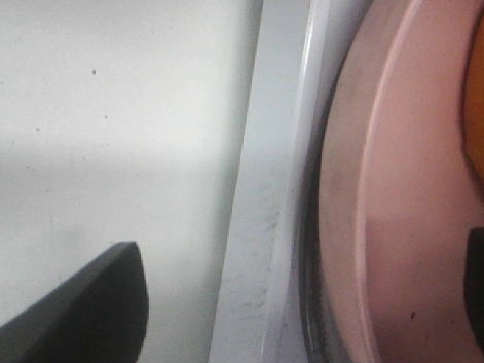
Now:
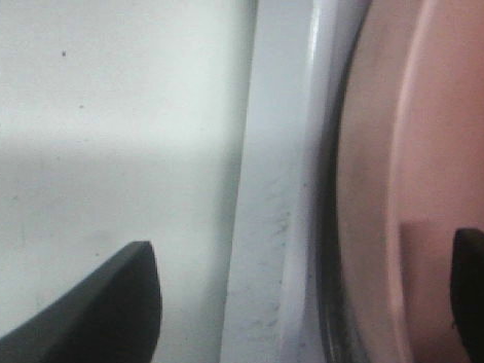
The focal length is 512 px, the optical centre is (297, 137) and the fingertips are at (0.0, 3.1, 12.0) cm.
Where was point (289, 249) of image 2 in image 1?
[277, 242]
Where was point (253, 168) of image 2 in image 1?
[248, 175]
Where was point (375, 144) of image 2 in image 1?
[350, 159]
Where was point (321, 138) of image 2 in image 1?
[307, 152]
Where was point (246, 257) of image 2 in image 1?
[239, 249]
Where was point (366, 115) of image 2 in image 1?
[343, 137]
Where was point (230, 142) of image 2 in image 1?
[229, 152]
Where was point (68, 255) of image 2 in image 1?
[88, 242]
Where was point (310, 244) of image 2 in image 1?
[295, 239]
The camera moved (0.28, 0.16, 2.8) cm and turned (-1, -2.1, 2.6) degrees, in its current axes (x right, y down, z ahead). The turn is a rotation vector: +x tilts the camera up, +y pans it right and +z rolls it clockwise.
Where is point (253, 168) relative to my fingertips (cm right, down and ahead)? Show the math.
Same point in image 1: (248, 175)
Lens distortion: small
With the camera's turn undone = (248, 175) rotated by (1, 2.1, -2.6) degrees = (268, 168)
Disparity in x = 268 - 253 = 15 px
Pixels from centre = 268 - 297 = -29 px
Depth = (focal length * move right - pixels from centre * move ahead) / disparity = (512 * 0.28 - (-29) * 2.8) / 15 = (143.36 - (-81.2)) / 15 = 224.56 / 15 = 15.0 cm
Right of the camera = (x - centre x) * depth / focal length = (253 - 297) * 15.0 / 512 = -1.3 cm
Down from the camera = (y - centre y) * depth / focal length = (168 - 137) * 15.0 / 512 = 0.9 cm
From the fingertips = (right, down, depth) - fingertips = (-1.3, 0.9, 15.0) - (0.0, 3.1, 12.0) = (-1.3, -2.2, 3.0) cm
Would closing now pinch that exact spot? no
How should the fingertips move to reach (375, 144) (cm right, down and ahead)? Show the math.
Same point in image 1: (350, 159)
Lens distortion: small
With the camera's turn undone = (350, 159) rotated by (1, 2.1, -2.6) degrees = (370, 147)
Disparity in x = 370 - 375 = -5 px, too small to triangulate
Depth ≈ 10.1 cm
Right of the camera = (x - centre x) * depth / focal length = (375 - 297) * 10.1 / 512 = 1.5 cm
Down from the camera = (y - centre y) * depth / focal length = (144 - 137) * 10.1 / 512 = 0.1 cm
From the fingertips = (right, down, depth) - fingertips = (1.5, 0.1, 10.1) - (0.0, 3.1, 12.0) = (1.5, -3.0, -1.9) cm
Would closing now pinch that exact spot? no
